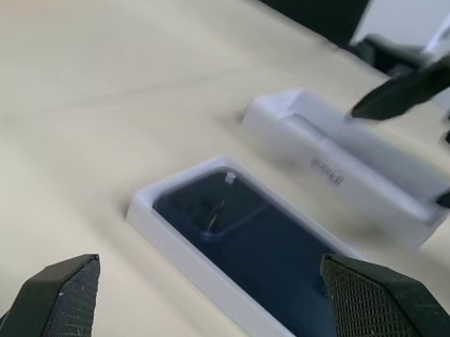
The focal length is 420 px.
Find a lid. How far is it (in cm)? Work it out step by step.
Position in the image: (342, 171)
Opposite edges: (250, 103), (444, 220)
Apparent size = √((444 - 250)² + (220 - 103)²) = 227 px
Physical size ≈ 17.4 cm
Depth = focal length × physical size / apparent size = 420 × 17.4 / 227 = 32.2 cm
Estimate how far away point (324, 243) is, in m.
0.247
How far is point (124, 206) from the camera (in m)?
0.242
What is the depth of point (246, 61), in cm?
47.8
